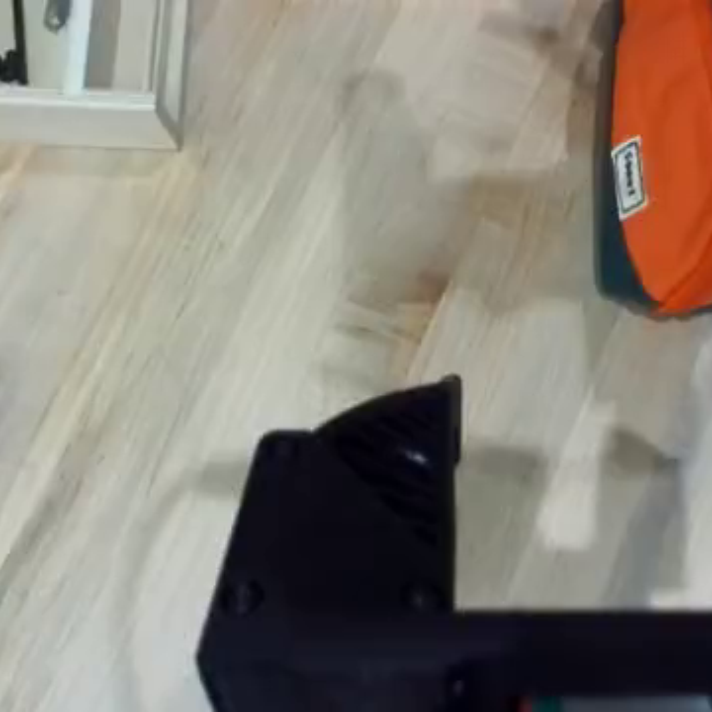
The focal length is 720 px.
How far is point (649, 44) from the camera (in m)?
0.352
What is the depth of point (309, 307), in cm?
38.0
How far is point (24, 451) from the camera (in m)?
0.355
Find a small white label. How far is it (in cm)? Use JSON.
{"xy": [629, 161], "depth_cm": 36.1}
